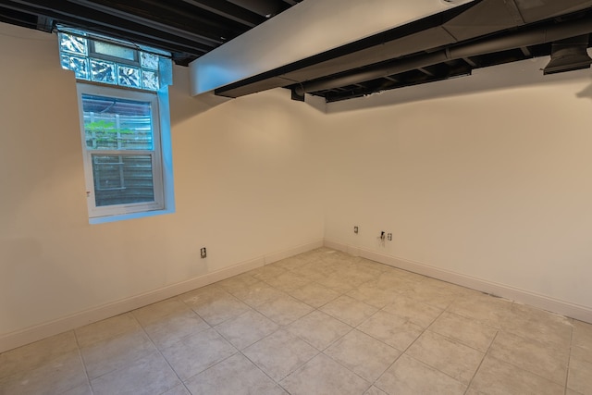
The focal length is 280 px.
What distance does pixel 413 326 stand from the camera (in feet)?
8.23

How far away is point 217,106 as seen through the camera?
10.4ft

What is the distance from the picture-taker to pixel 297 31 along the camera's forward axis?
181 cm

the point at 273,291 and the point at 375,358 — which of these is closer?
the point at 375,358

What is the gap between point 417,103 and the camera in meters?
3.48

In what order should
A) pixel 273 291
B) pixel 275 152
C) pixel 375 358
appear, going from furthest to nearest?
pixel 275 152, pixel 273 291, pixel 375 358

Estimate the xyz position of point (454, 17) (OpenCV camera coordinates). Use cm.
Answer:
(78, -89, 138)

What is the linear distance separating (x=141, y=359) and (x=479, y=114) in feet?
12.7

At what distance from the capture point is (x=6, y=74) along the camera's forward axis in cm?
204

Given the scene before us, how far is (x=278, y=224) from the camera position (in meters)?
4.05

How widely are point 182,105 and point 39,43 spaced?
1119 millimetres

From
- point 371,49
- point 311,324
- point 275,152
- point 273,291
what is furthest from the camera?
point 275,152

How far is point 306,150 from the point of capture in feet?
14.2

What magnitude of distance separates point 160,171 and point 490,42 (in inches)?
128

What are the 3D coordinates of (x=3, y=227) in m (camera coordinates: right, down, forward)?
(-2.19, 0.22, 2.10)

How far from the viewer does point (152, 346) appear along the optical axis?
2.23 meters

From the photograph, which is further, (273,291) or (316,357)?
(273,291)

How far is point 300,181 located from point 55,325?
10.3 ft

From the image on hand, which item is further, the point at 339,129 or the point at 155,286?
the point at 339,129

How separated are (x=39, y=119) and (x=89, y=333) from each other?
1791 mm

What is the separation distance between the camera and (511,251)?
2.94 metres

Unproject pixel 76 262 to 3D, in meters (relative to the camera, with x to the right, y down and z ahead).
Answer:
(-1.90, 0.56, 2.43)

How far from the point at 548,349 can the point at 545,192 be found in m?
1.39
